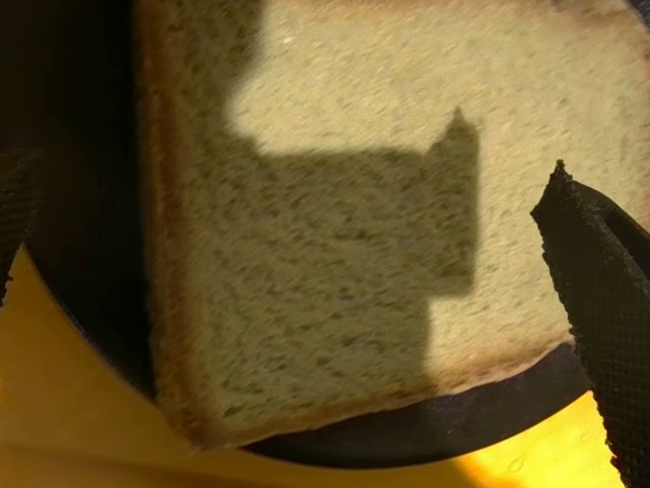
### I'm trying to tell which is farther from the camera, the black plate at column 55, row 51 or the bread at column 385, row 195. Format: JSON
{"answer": "bread"}

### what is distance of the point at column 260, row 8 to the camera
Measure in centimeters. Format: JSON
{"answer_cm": 14.0}

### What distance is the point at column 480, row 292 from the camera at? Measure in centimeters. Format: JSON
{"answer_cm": 17.5}

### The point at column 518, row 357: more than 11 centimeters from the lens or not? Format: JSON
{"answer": true}

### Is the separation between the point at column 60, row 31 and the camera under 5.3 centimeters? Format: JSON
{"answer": false}

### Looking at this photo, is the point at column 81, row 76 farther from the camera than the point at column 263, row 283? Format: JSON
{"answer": false}

